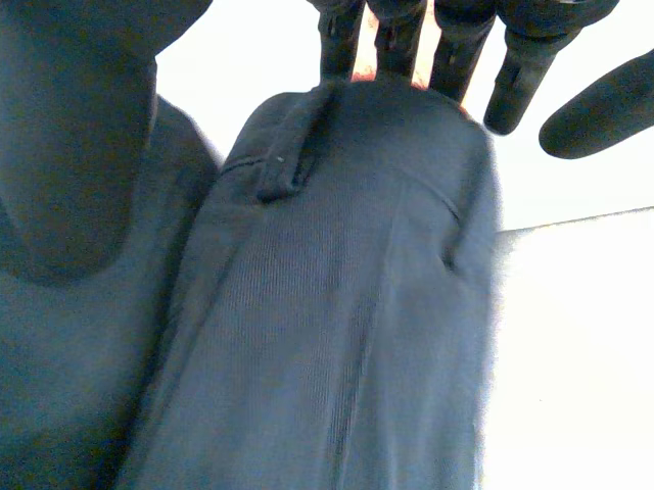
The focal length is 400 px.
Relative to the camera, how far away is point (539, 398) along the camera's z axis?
631 millimetres

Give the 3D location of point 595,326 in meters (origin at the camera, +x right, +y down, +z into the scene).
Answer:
(0.449, 0.140, 0.659)

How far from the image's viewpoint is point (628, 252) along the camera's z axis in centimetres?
70.9

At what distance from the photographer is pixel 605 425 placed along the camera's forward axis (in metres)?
0.569

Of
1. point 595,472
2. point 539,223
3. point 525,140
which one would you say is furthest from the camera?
point 539,223

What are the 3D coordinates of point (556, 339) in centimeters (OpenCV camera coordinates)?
(39.4, 16.5, 67.5)

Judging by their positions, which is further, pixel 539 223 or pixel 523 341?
pixel 539 223

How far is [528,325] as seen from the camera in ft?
2.339

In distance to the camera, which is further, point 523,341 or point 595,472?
point 523,341

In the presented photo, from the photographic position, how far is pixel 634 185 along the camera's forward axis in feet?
2.373

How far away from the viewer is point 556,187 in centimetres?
75.0

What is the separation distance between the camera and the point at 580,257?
0.747 meters

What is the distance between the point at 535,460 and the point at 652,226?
0.470 meters

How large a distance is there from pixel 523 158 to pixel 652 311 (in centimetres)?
31.8

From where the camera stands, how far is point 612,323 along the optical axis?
2.128ft

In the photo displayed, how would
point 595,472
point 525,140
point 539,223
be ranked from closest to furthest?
point 595,472
point 525,140
point 539,223

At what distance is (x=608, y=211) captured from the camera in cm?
77.5

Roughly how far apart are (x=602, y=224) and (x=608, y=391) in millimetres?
331

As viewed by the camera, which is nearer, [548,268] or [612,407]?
[612,407]

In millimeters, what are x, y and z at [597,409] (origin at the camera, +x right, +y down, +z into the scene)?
(402, 247, 585)

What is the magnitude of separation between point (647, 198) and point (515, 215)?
0.737 ft

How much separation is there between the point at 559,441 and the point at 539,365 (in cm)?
11.7

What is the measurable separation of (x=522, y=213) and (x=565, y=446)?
1.409ft
